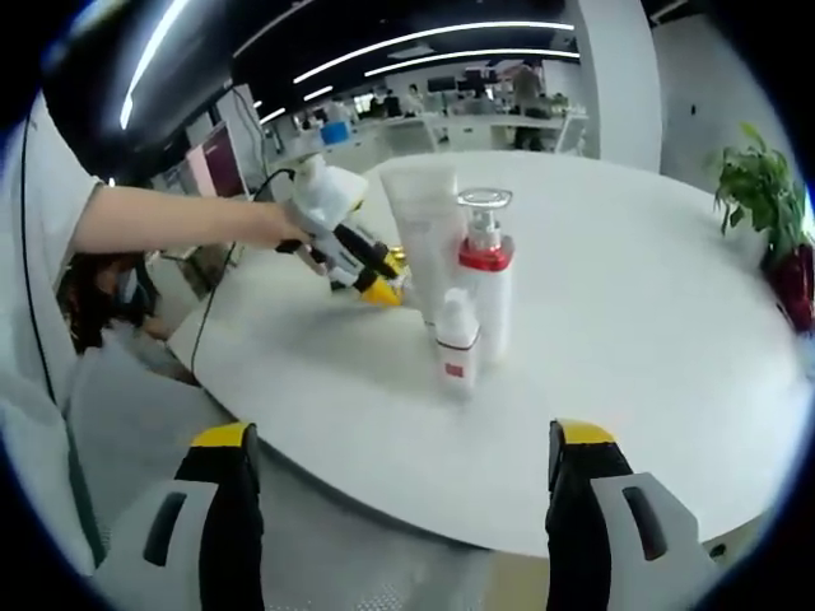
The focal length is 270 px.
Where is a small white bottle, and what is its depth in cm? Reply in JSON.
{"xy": [456, 325], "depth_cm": 17.8}
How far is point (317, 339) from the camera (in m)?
0.34
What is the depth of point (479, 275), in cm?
19.0
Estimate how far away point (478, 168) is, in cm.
77.0
